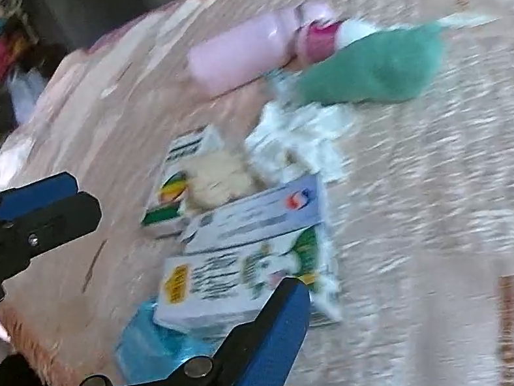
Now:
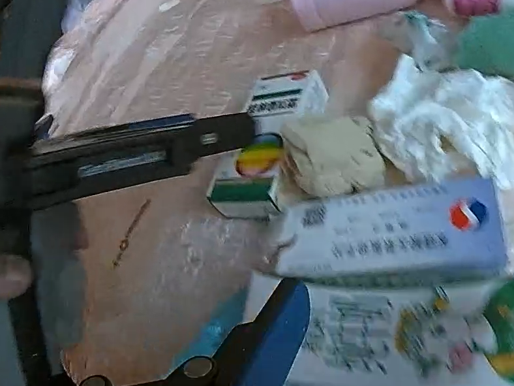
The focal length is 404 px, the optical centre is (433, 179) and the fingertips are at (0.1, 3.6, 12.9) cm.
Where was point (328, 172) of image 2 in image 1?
[213, 189]
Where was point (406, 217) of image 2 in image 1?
[261, 208]
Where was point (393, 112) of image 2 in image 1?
[256, 143]
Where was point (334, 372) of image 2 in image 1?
[206, 304]
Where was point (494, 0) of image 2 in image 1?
[331, 48]
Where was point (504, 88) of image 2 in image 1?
[337, 112]
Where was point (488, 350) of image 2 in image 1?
[293, 270]
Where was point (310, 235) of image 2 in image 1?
[203, 230]
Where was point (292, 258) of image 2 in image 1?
[192, 246]
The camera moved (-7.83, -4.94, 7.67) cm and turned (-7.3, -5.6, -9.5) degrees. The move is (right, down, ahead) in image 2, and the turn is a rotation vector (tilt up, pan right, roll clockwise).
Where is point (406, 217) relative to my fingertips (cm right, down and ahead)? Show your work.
In image 1: (261, 208)
Lens distortion: too large to triangulate
Estimated depth ≈ 19.4 cm
Right of the camera = (x - centre x) * depth / focal length = (406 - 433) * 19.4 / 404 = -1.3 cm
Down from the camera = (y - centre y) * depth / focal length = (217 - 179) * 19.4 / 404 = 1.8 cm
From the fingertips = (right, down, depth) - fingertips = (-1.3, 1.8, 19.4) - (0.1, 3.6, 12.9) = (-1.4, -1.8, 6.5) cm
Between the fingers? no
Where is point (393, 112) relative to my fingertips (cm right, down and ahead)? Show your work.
In image 1: (256, 143)
Lens distortion: too large to triangulate
Estimated depth ≈ 23.0 cm
Right of the camera = (x - centre x) * depth / focal length = (393 - 433) * 23.0 / 404 = -2.3 cm
Down from the camera = (y - centre y) * depth / focal length = (112 - 179) * 23.0 / 404 = -3.8 cm
From the fingertips = (right, down, depth) - fingertips = (-2.3, -3.8, 23.0) - (0.1, 3.6, 12.9) = (-2.4, -7.4, 10.1) cm
Between the fingers? no
